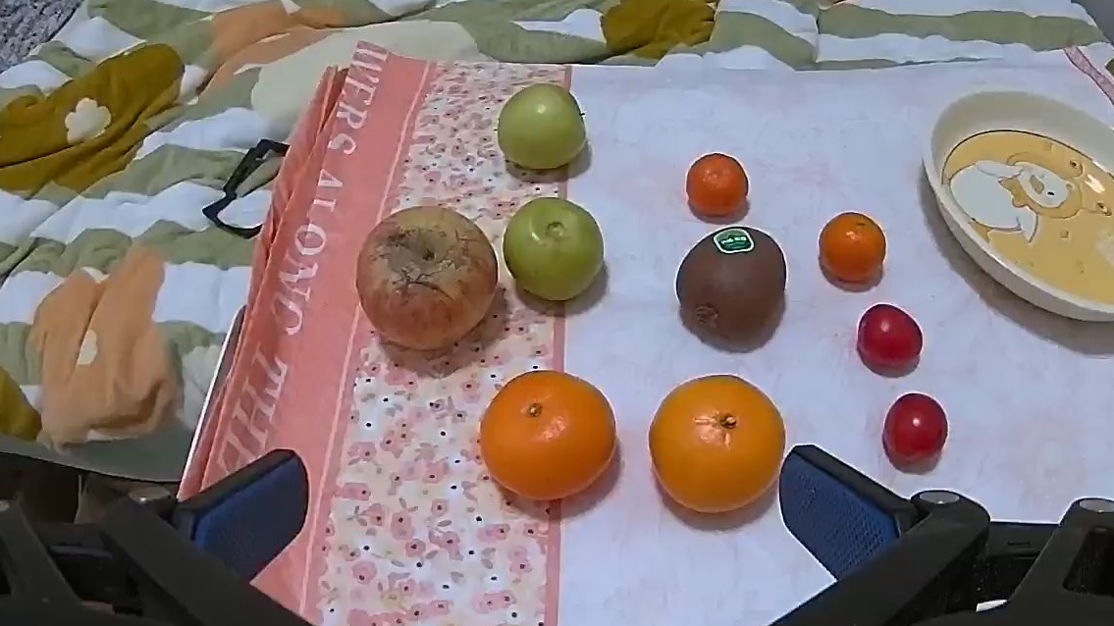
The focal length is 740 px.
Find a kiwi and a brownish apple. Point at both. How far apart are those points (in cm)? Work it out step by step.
Kiwi: at (733, 274), depth ≈ 35.2 cm
Brownish apple: at (428, 270), depth ≈ 35.0 cm
Gap in the image plane ≈ 14.8 cm
Depth gap = 35.2 - 35.0 = 0.2 cm
Straight-line distance = √(gap in the image plane² + depth gap²) = √(14.8² + 0.2²) = 14.8 cm
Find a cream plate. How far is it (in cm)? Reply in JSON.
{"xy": [1060, 208], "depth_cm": 39.4}
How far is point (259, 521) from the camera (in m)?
0.118
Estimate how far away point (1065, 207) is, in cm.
39.4
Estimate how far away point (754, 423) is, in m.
0.294
